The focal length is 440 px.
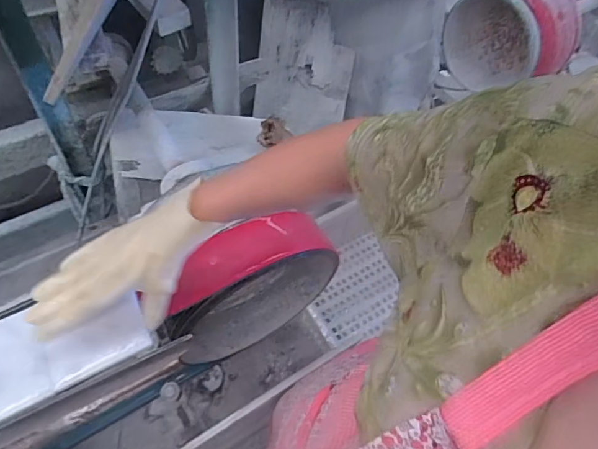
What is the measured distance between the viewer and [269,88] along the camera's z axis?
1407mm

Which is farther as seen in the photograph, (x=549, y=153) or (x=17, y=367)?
(x=17, y=367)

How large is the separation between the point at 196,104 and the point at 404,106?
0.618 m

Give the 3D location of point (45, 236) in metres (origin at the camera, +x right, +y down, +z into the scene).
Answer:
(-0.743, 0.030, 1.275)

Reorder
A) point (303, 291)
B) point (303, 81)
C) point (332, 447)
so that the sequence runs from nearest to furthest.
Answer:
point (332, 447) < point (303, 291) < point (303, 81)

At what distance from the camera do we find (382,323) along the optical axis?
1.154 metres

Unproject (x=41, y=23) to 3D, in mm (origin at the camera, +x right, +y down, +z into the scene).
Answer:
(-513, -401, 827)

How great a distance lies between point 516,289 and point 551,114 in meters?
0.079

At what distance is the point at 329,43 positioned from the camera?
1341mm

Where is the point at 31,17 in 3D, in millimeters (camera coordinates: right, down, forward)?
(-526, -407, 815)

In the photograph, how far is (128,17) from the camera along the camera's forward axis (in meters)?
0.893

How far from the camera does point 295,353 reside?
1.292 meters

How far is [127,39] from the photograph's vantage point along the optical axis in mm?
930

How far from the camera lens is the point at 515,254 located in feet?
0.655

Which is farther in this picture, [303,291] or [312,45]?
[312,45]

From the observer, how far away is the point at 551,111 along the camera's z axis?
19.8cm

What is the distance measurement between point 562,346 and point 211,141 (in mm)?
886

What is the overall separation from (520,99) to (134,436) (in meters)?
1.176

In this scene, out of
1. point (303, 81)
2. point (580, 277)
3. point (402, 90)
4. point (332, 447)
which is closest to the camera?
point (580, 277)

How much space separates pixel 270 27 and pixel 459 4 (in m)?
0.537

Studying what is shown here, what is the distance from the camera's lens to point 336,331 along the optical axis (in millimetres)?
1124

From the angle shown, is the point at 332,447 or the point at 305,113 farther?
the point at 305,113

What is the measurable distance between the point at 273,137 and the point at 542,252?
0.745 meters
